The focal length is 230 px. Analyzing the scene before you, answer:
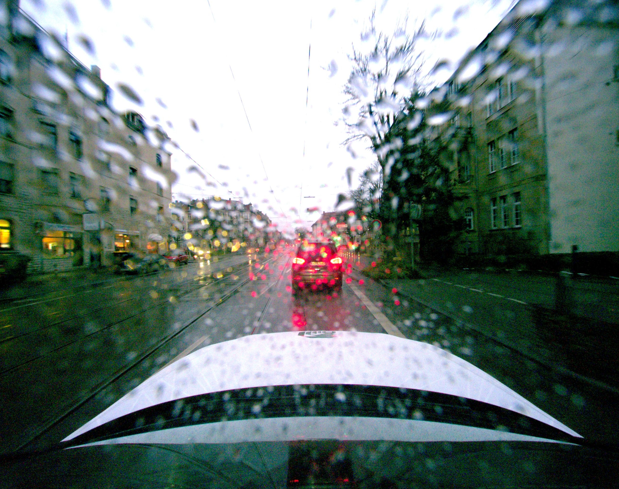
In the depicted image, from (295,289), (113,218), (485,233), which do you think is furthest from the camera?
(113,218)

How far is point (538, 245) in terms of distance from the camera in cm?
1351

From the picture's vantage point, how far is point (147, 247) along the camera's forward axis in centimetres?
2794

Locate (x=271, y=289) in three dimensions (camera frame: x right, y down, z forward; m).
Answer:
(-1.47, 1.63, 8.15)

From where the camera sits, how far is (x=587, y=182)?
1356 cm

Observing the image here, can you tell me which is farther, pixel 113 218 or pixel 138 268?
pixel 113 218

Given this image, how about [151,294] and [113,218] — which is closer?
[151,294]

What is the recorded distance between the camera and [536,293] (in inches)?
245

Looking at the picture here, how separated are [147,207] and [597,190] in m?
39.7

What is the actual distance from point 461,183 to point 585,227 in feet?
22.7

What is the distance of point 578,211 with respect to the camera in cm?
1347

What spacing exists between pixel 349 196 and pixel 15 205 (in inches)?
1451

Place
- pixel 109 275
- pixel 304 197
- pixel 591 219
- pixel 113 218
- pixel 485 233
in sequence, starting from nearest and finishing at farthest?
1. pixel 591 219
2. pixel 109 275
3. pixel 485 233
4. pixel 113 218
5. pixel 304 197

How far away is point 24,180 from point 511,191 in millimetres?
32123

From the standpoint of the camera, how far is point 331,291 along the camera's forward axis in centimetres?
764

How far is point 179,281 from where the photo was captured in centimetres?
1146

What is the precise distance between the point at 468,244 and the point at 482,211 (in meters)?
2.66

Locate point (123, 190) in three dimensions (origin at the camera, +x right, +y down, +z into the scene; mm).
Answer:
(-20069, -5456, 24376)

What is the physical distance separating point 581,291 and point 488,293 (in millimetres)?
2312

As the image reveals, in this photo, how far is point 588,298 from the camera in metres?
5.52

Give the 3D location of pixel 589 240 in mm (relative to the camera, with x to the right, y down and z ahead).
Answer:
(16065, -181, 13511)

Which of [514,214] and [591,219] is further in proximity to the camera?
[514,214]

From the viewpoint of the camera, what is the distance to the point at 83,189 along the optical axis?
60.8ft
